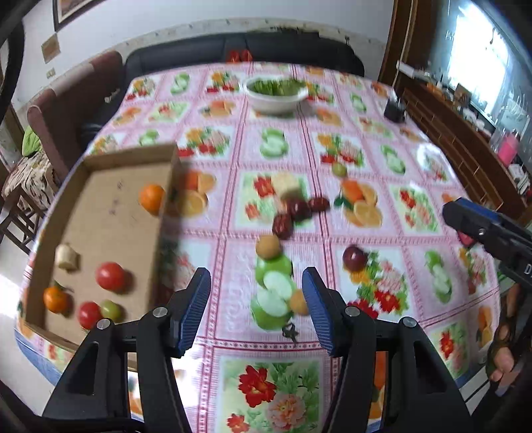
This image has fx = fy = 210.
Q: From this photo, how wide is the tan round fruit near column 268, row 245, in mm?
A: 27 mm
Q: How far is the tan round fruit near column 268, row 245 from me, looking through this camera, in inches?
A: 8.3 in
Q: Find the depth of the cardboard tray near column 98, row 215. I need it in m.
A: 0.238 m
